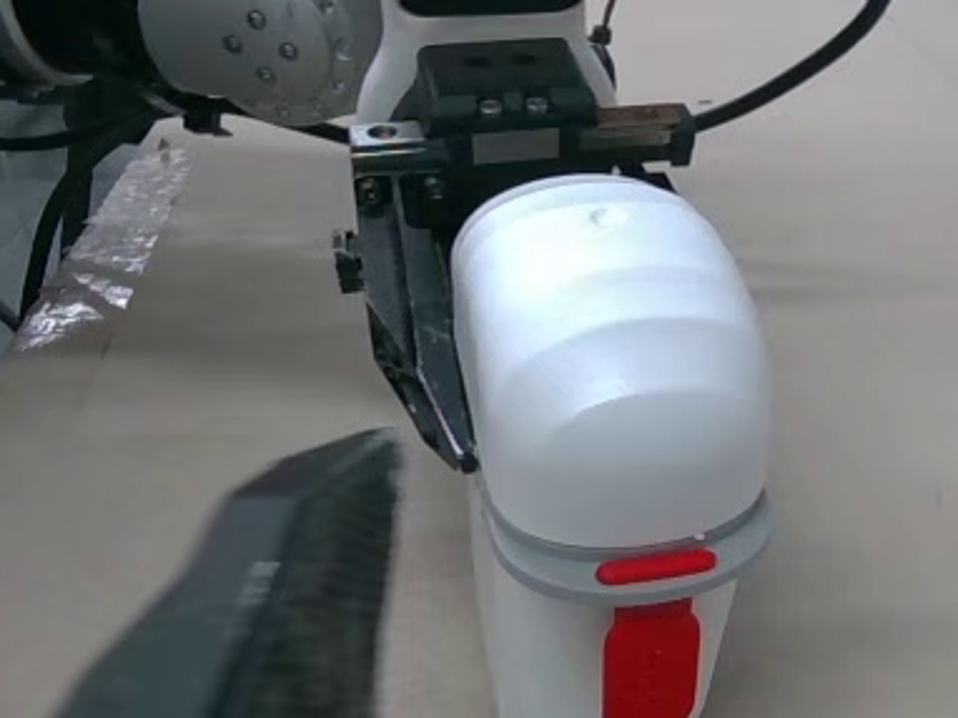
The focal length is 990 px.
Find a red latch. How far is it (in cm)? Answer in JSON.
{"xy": [653, 669], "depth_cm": 15.8}
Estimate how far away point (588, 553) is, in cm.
13.9
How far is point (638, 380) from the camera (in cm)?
13.0
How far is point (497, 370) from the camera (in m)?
0.137
